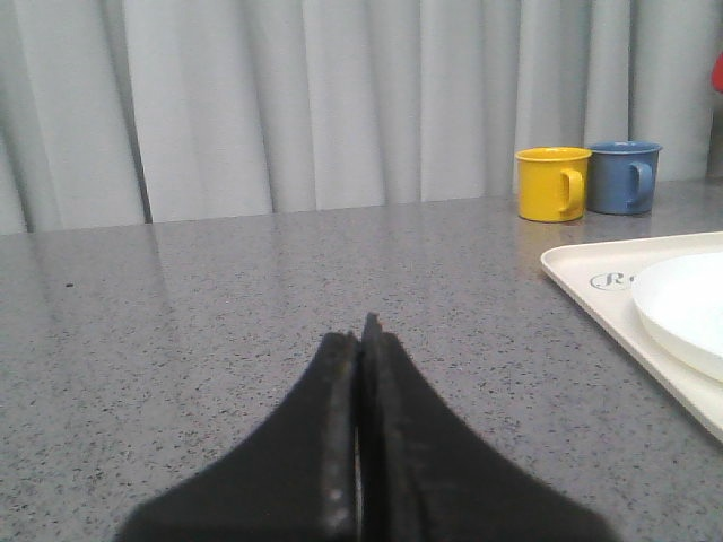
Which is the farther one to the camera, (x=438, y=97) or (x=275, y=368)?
(x=438, y=97)

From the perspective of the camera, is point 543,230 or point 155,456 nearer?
point 155,456

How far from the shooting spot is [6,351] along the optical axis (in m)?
0.389

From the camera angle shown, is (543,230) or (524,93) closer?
(543,230)

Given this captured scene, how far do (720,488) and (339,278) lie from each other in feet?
1.020

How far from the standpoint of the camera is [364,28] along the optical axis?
2.185ft

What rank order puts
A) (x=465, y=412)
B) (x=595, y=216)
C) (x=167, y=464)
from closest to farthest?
(x=167, y=464) < (x=465, y=412) < (x=595, y=216)

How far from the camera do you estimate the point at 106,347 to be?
1.257 ft

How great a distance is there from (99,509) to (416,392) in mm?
207

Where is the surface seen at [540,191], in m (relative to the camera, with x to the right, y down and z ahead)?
(0.189, -0.058, 0.589)

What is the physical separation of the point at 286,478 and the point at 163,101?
26.57 inches

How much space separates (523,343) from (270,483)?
0.988 feet

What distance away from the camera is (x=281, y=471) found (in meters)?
0.067

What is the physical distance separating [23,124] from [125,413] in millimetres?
525

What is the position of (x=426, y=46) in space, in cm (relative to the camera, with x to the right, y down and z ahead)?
(7.8, -24.3, 67.9)

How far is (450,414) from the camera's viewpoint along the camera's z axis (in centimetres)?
8.5

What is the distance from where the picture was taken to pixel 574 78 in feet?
2.352

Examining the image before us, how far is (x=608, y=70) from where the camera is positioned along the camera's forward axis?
70.1 centimetres

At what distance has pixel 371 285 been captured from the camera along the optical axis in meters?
0.457

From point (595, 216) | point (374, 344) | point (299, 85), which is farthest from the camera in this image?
point (299, 85)

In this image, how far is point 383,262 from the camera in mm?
510

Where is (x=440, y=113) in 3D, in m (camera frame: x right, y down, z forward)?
(0.098, -0.167, 0.700)
